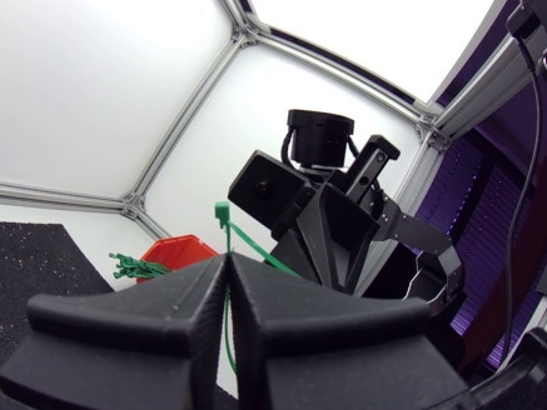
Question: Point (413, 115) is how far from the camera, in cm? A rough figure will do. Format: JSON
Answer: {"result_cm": 75}

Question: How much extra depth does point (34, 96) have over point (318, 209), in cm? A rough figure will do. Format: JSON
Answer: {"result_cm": 23}

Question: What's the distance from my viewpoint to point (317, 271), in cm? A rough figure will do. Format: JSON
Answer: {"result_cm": 14}

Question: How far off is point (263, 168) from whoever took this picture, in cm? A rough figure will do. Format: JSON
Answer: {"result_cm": 21}

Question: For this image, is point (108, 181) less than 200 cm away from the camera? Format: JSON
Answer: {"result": true}

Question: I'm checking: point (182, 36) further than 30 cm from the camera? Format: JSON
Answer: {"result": true}

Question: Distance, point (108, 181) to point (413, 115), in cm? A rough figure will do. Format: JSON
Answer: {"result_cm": 96}

